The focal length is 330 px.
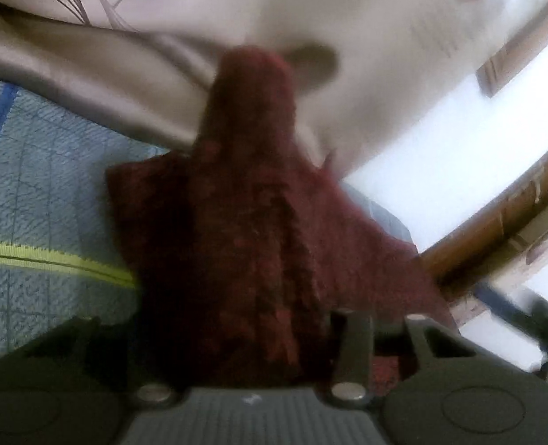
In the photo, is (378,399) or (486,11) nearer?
(378,399)

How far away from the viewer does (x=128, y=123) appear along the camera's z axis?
20.5 cm

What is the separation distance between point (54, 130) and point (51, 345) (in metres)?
0.130

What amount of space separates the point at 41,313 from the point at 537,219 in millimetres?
1562

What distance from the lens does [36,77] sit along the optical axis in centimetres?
14.3

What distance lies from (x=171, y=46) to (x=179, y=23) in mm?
22

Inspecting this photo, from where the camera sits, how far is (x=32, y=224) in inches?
4.47

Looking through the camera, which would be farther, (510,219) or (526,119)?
(510,219)

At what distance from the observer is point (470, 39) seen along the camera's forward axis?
0.328m

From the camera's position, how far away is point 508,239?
1.147m

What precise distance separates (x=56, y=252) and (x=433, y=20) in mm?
428

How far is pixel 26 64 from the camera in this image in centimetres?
13.8

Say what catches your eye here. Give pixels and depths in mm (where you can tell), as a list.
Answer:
- dark red cloth (255,240)
- grey checked bedcover (11,195): 109 mm
- beige leaf-printed fabric (210,9): 224 mm

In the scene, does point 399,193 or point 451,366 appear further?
point 399,193

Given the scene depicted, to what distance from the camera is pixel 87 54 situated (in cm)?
19.2

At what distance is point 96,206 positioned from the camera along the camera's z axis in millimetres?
150

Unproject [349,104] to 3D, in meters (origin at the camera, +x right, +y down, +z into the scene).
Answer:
(0.096, -0.148, 0.391)

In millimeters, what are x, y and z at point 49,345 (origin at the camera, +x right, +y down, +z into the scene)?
(-60, 34, 70)
